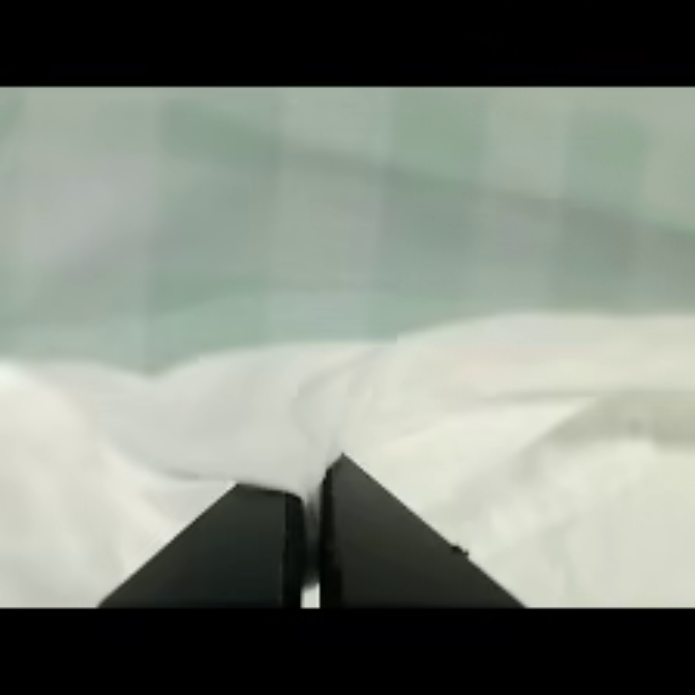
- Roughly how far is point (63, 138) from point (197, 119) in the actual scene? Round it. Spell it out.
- four centimetres
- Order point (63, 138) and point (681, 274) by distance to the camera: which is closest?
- point (63, 138)
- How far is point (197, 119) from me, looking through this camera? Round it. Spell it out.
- twenty-three centimetres
